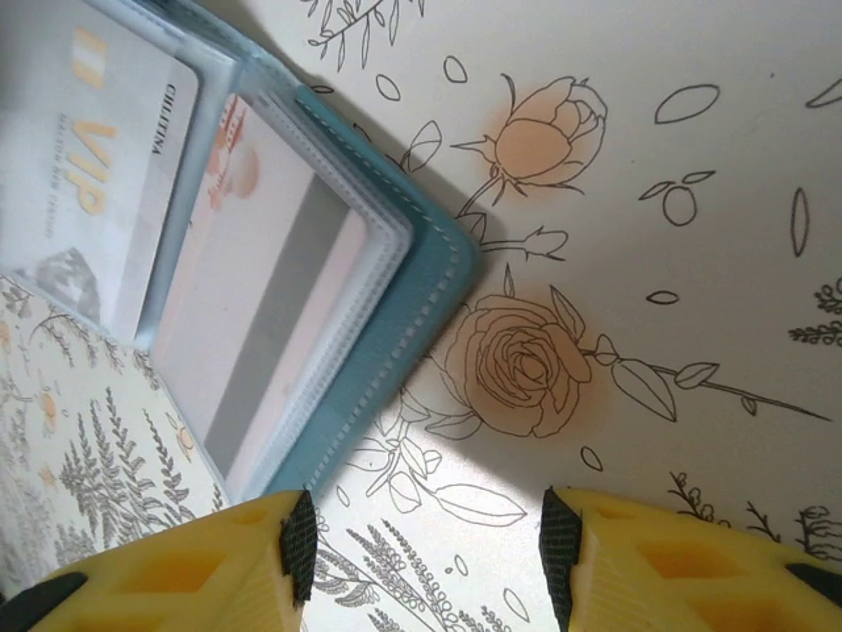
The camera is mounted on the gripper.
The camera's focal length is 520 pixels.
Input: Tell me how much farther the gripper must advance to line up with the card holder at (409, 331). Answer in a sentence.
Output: Along the gripper's pointing direction, the card holder at (409, 331) lies ahead of the fingertips by 2.0cm.
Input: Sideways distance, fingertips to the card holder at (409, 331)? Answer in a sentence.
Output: The left/right gap between the gripper fingers and the card holder at (409, 331) measures 0.4cm to the left.
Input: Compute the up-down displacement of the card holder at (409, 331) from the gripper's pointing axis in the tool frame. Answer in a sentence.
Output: On the wrist cam picture, the card holder at (409, 331) is away from where the fingers aim, vertically, by 2.6cm up.
